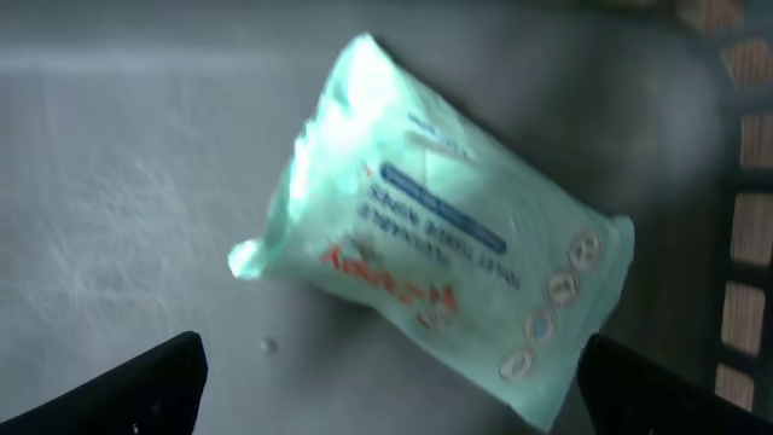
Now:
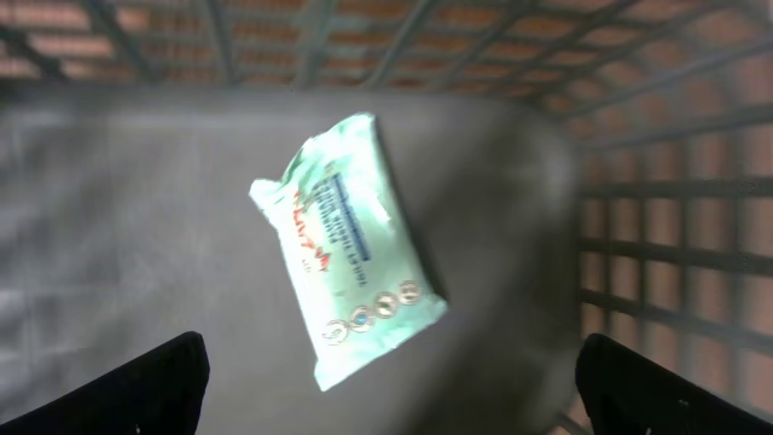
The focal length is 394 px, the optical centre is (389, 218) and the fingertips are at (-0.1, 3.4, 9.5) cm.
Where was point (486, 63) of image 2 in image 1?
out of view
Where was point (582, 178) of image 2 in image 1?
[733, 154]
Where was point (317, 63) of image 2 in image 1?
out of view
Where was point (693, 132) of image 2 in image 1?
out of view
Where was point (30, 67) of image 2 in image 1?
out of view
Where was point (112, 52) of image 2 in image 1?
out of view
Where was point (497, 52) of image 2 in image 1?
out of view
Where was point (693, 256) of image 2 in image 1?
out of view
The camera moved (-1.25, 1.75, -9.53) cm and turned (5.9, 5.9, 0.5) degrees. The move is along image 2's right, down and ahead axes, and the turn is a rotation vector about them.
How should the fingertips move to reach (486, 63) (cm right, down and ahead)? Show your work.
In image 1: out of view, so can't triangulate
Estimated depth ≈ 19.3 cm
Right of the camera = (x - centre x) · depth / focal length = (486 - 389) · 19.3 / 394 = 4.8 cm
Down from the camera = (y - centre y) · depth / focal length = (63 - 218) · 19.3 / 394 = -7.6 cm
Offset = (right, down, depth) - fingertips = (4.8, -7.6, 19.3) - (-0.1, 3.4, 9.5) = (4.9, -11.0, 9.8) cm
Between the fingers? no
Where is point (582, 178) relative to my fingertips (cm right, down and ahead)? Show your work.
In image 1: (733, 154)
Lens distortion: small
Without the rotation = (733, 154) rotated by (-5.9, -5.9, -0.5) degrees = (664, 196)
Disparity in x = 664 - 582 = 82 px
Pixels from centre = 664 - 389 = 275 px
Depth = (focal length · move right - pixels from centre · move ahead) / disparity = (394 · (-1.25) - 275 · (-9.53)) / 82 = (-492.5 - (-2620.75)) / 82 = 2128.25 / 82 = 26.0 cm
Right of the camera ≈ 12.9 cm
Down from the camera ≈ -2.7 cm
Offset = (right, down, depth) - fingertips = (12.9, -2.7, 26.0) - (-0.1, 3.4, 9.5) = (13.0, -6.1, 16.5) cm
Between the fingers? no
